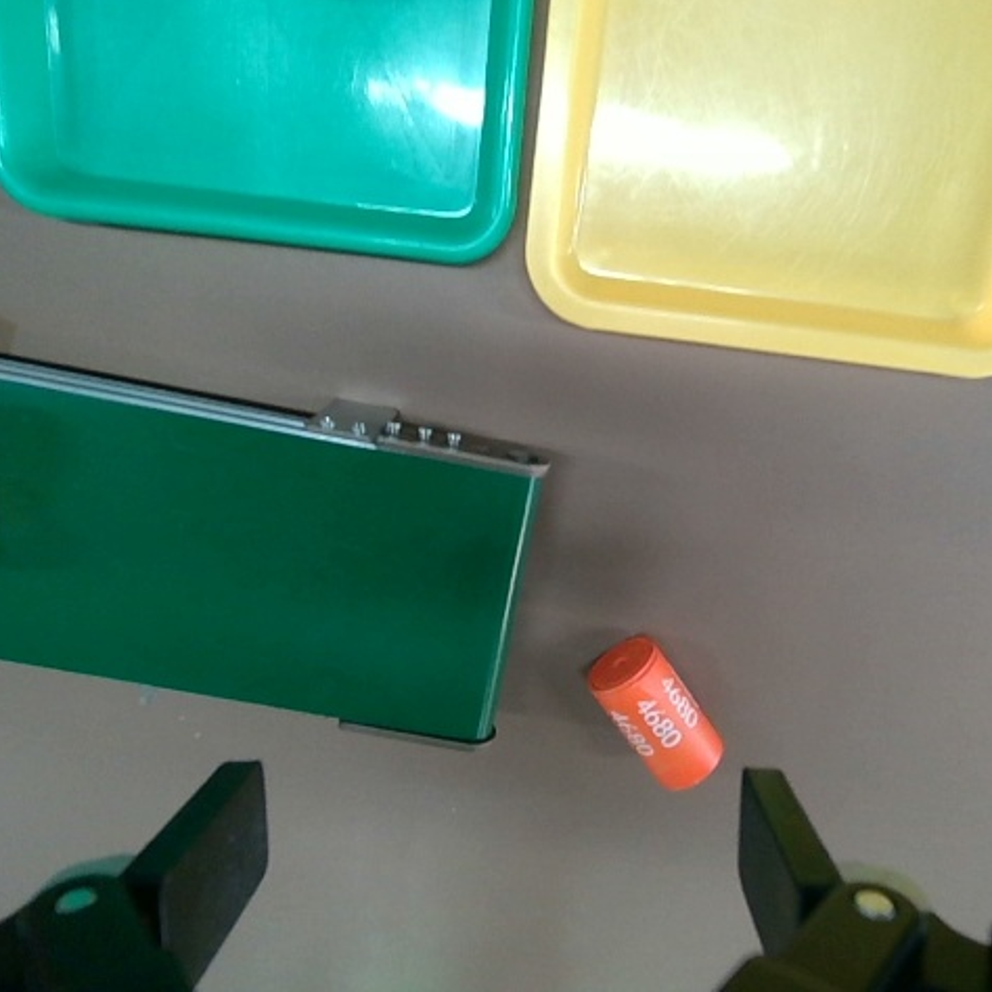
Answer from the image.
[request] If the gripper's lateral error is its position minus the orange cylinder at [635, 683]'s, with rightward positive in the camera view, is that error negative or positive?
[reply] Negative
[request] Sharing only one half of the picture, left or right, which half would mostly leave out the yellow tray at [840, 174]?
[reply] Left
